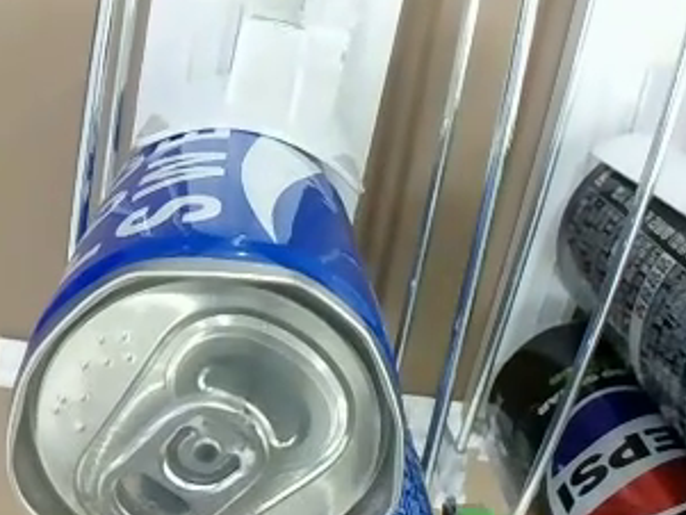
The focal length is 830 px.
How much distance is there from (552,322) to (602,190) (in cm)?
5.0

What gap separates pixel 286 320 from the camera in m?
0.095

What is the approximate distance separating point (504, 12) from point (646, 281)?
0.087 meters

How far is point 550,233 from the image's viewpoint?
0.244 meters

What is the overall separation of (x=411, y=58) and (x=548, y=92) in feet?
0.135

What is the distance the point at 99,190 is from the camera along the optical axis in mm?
230

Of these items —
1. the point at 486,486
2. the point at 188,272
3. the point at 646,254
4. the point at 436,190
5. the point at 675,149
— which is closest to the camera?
the point at 188,272

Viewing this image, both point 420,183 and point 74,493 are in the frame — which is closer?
point 74,493

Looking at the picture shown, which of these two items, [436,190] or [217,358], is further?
[436,190]

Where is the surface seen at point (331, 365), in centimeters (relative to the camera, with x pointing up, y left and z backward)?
(-1.3, 0.1, -9.8)

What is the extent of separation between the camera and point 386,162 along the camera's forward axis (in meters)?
0.236

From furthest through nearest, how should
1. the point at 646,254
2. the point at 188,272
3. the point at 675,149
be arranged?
the point at 675,149
the point at 646,254
the point at 188,272

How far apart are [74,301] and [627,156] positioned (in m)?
0.172

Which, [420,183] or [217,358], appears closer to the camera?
[217,358]

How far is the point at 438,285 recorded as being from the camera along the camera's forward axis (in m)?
0.251

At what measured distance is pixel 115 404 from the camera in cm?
9.7

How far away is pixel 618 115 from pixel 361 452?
0.167 m

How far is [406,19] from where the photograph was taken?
0.222 metres

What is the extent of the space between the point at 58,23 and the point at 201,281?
0.498 feet

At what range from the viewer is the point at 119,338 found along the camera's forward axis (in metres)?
0.094

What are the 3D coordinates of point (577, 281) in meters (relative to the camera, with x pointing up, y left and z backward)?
(-0.006, -0.068, -0.233)

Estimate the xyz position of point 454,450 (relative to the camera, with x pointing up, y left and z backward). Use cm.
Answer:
(-6.0, -3.6, -25.4)

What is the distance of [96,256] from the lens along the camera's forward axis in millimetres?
101
